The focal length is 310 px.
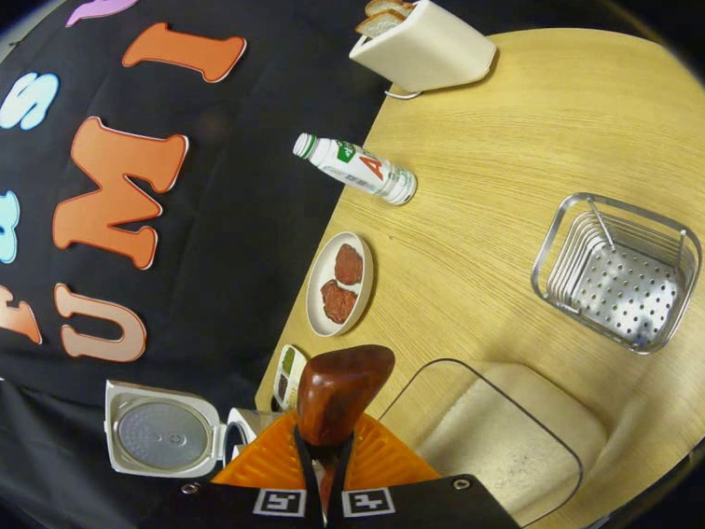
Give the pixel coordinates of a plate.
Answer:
[338,284]

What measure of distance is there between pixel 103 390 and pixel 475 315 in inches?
46.24

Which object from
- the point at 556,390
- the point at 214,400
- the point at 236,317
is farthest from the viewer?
the point at 214,400

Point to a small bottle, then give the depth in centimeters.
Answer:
[356, 167], 38.5 centimeters

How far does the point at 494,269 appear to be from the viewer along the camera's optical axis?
12.09 inches

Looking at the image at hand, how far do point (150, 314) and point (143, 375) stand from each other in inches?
11.97

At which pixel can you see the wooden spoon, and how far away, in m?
(338,390), 0.091 m

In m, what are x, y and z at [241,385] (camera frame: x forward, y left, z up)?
(0.932, 0.387, -0.489)

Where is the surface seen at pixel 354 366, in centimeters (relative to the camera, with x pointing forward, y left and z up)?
(9.7, -0.1, -3.9)

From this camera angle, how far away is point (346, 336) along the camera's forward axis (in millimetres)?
528

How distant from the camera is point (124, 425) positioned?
33.5 centimetres

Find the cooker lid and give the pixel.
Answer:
(160, 433)

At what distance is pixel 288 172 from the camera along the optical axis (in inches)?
27.14

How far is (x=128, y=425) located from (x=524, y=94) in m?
0.852

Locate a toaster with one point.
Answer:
(426, 51)

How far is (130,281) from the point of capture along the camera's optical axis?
0.629 metres

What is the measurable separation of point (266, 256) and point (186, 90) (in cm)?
53.0

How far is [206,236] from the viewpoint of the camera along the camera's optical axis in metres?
0.675

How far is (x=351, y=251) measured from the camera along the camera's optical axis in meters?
0.558

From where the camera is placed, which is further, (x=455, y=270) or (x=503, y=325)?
(x=455, y=270)

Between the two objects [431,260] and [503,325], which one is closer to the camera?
[503,325]

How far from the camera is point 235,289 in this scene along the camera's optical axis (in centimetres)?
76.8

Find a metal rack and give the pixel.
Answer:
(617, 274)
